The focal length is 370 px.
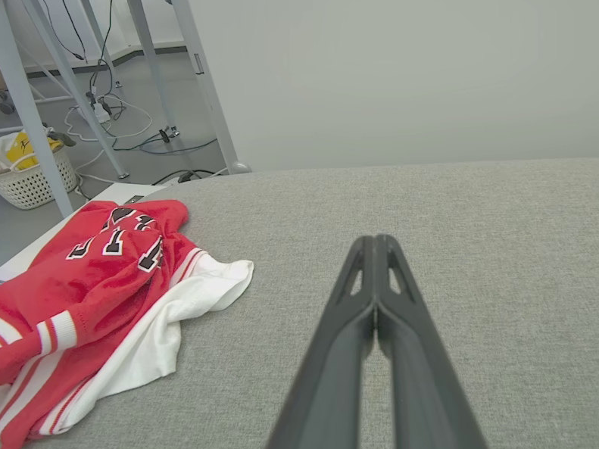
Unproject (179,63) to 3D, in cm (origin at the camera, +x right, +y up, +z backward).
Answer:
(-84.9, 116.5, -280.2)

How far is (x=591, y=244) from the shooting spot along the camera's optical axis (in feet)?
0.883

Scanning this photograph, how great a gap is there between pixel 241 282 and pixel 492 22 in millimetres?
520

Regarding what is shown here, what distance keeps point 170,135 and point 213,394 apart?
153.4 cm

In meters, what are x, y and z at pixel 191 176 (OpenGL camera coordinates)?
(-0.339, 0.156, -1.244)

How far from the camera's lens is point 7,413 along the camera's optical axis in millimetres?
257

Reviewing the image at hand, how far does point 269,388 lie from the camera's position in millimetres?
241

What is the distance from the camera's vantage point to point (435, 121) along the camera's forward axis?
2.044 feet

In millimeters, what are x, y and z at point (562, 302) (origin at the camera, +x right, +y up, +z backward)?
(185, -56, -235)

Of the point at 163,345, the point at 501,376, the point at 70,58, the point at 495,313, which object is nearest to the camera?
the point at 501,376

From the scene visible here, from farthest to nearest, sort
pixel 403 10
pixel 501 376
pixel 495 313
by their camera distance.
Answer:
1. pixel 403 10
2. pixel 495 313
3. pixel 501 376

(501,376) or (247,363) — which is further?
(247,363)

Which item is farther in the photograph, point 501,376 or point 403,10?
point 403,10

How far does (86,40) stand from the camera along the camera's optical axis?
242.6 cm

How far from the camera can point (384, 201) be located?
37.6 centimetres

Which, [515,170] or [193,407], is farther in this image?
[515,170]

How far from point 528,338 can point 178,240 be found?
303 mm

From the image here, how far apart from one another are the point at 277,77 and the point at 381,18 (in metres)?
0.200

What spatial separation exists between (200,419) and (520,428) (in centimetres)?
18.9

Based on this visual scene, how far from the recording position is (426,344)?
0.228 ft

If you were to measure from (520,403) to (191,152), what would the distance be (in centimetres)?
145.4

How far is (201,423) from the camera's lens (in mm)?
235

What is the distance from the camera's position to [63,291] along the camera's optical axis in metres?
0.286
